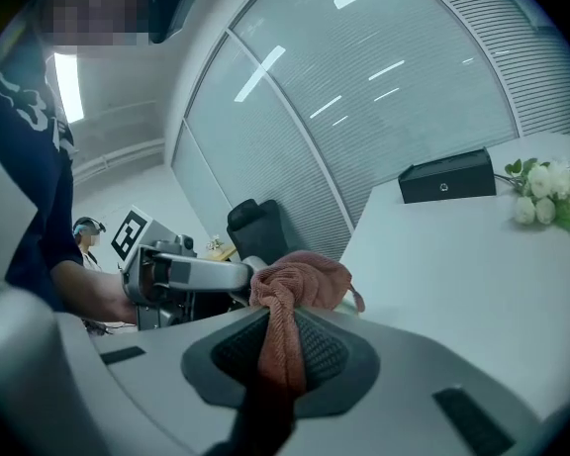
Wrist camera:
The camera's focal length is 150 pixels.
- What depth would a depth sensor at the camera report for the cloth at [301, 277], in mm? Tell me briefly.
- Depth: 114 mm.
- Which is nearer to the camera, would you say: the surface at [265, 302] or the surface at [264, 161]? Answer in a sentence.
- It looks like the surface at [265, 302] is nearer.
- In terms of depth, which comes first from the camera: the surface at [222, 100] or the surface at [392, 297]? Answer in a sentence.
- The nearer one is the surface at [392, 297].
